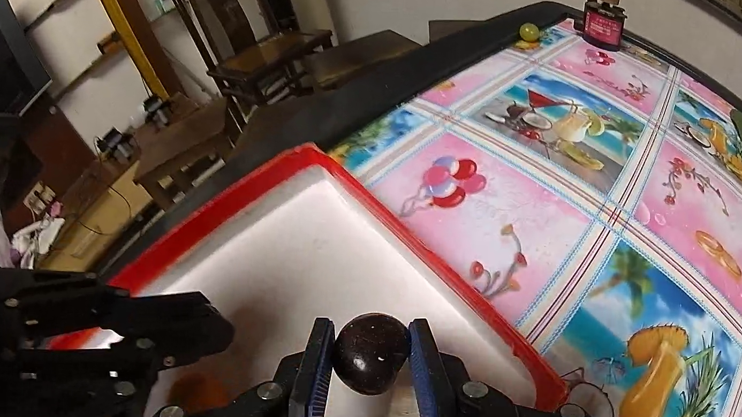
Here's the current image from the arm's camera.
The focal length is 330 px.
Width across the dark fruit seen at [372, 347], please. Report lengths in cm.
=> roughly 2.5 centimeters
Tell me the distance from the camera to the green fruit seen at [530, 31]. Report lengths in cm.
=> The camera is 29.7 centimeters from the green fruit seen at [530, 31].
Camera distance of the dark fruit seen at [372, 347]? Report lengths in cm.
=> Roughly 10.8 centimeters.
